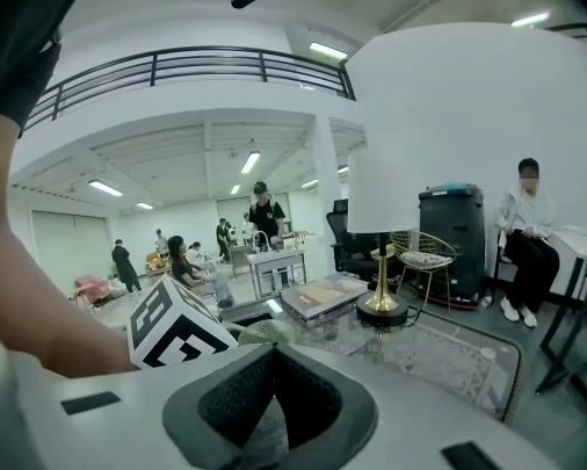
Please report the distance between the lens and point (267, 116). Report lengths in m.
2.17 meters.
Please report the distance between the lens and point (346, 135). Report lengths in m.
3.57 meters.
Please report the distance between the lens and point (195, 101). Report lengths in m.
1.62 meters.
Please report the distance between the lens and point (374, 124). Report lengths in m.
2.54 meters.
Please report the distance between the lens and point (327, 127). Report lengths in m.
2.39 meters.
